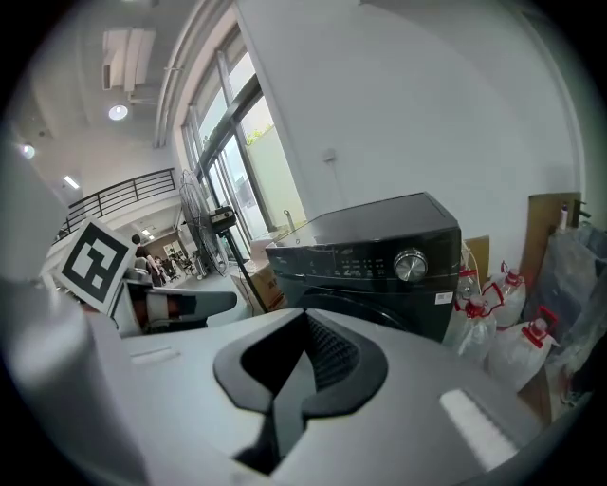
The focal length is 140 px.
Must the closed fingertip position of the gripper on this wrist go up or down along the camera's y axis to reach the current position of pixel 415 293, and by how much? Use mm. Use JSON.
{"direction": "down", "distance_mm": 64}

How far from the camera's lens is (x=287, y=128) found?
102.4 cm

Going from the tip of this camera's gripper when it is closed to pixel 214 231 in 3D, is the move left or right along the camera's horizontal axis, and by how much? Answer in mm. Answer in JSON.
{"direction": "left", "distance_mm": 588}

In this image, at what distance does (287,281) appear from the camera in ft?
1.731

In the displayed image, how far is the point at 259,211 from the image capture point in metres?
2.060

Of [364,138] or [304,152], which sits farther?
[304,152]

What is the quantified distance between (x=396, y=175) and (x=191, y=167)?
4480 millimetres

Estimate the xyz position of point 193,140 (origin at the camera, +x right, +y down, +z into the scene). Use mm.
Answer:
(-2680, -2361, 2481)

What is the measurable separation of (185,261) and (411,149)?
17.475 feet

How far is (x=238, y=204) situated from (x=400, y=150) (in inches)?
95.55

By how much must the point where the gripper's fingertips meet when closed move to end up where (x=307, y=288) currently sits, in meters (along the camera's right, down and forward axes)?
(0.011, 0.107, 0.354)

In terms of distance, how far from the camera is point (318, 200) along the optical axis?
3.774 ft

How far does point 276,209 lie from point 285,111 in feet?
3.775

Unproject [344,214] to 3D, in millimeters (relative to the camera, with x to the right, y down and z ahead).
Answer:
(177, -115, 643)

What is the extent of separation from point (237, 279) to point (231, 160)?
1910 mm

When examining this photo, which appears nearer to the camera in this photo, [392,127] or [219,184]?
[392,127]

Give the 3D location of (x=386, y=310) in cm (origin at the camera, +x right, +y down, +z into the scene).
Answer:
(19.9, 17.6, 30.8)

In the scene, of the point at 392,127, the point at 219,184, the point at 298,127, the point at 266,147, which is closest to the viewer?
the point at 392,127

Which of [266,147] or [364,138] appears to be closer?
[364,138]

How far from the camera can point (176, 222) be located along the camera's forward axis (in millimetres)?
3656

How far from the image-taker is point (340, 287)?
1.209ft

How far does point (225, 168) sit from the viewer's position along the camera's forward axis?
7.258 ft

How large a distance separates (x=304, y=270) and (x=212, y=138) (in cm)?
285.6

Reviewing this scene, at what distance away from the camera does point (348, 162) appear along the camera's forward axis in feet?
2.946

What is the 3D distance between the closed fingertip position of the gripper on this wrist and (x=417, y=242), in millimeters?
250

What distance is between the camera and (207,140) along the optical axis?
201.9 cm

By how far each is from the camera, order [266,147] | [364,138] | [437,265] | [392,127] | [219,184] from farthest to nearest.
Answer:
[219,184] > [266,147] > [364,138] > [392,127] > [437,265]
